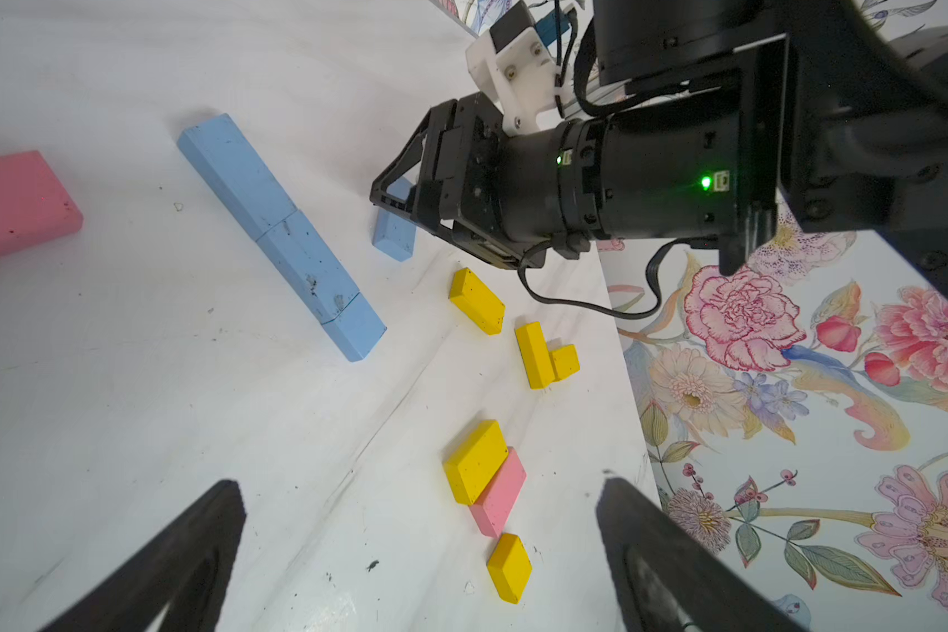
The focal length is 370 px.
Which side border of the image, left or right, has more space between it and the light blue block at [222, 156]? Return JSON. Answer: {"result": "right"}
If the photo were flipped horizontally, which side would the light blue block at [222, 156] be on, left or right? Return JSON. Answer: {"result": "right"}
